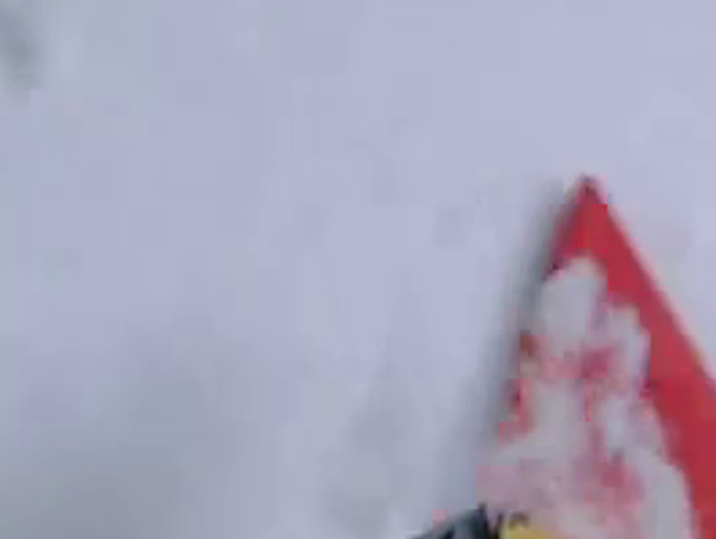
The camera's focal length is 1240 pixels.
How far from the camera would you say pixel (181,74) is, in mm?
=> 203mm
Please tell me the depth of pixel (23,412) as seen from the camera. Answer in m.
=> 0.187m
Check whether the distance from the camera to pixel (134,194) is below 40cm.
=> yes
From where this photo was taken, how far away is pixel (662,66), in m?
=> 0.198m
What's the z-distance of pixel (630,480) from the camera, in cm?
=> 17.5cm
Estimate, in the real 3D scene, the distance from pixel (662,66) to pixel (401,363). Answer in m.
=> 0.065m
